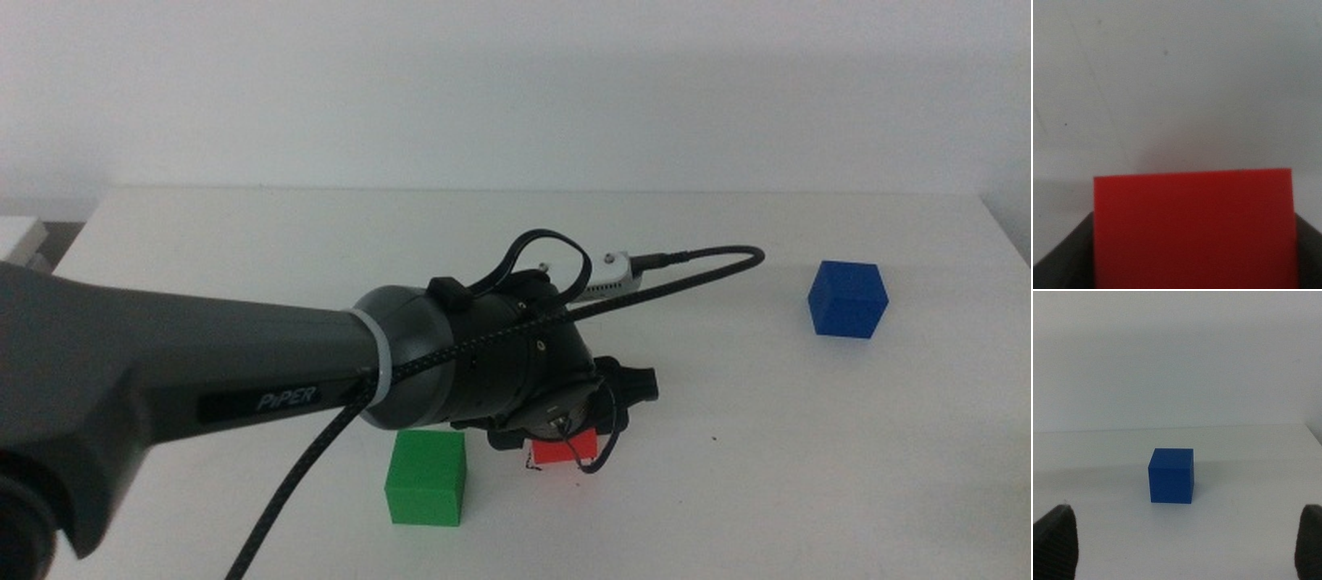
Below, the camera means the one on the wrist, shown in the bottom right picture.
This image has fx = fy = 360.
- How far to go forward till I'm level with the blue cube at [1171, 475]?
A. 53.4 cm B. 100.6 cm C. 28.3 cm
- C
